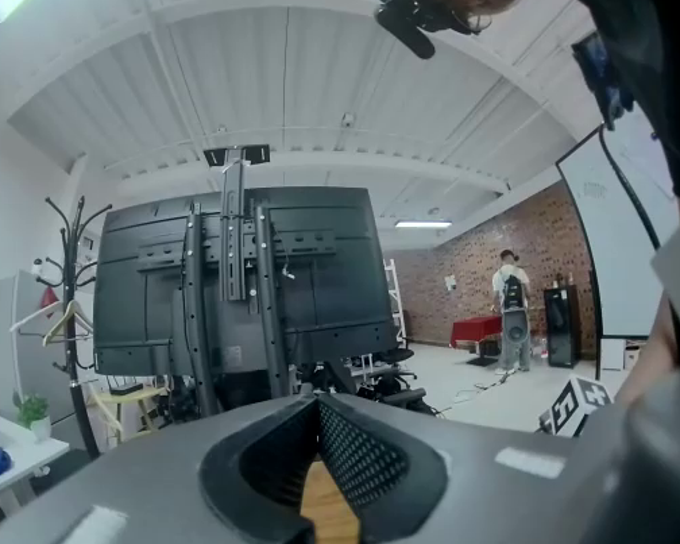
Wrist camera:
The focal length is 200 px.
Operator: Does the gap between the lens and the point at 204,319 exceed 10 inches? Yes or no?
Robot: Yes.
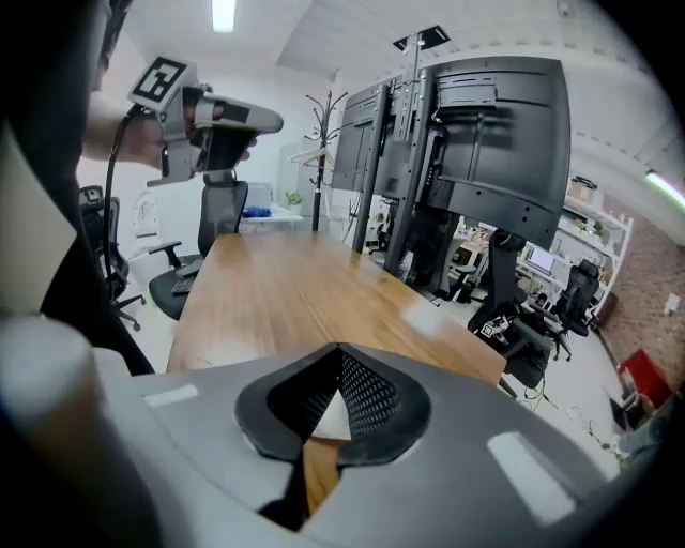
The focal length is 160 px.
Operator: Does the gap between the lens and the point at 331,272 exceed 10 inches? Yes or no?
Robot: Yes.
